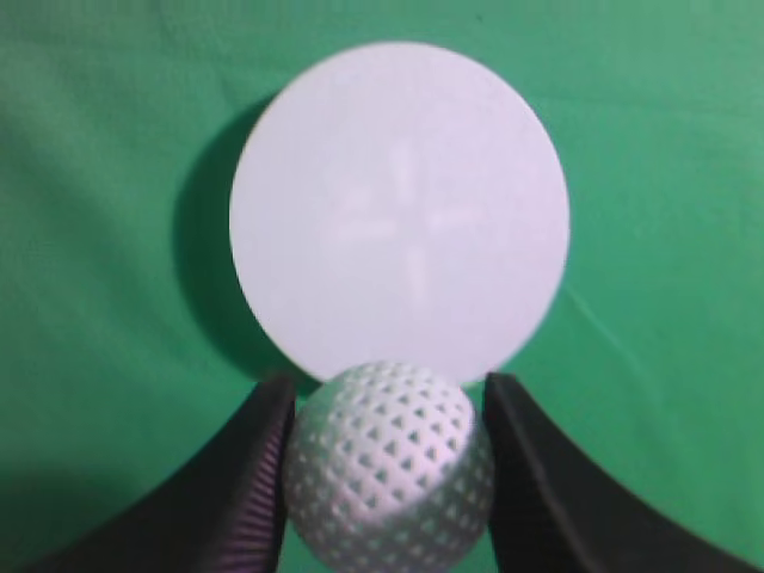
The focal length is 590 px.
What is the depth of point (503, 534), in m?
0.096
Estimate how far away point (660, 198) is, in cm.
21.5
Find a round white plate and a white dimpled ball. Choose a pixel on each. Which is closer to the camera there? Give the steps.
Round white plate: at (400, 203), depth ≈ 20.2 cm
White dimpled ball: at (388, 467), depth ≈ 9.0 cm
Comparison: 9.0 < 20.2
Closer: white dimpled ball
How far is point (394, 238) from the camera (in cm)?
20.3
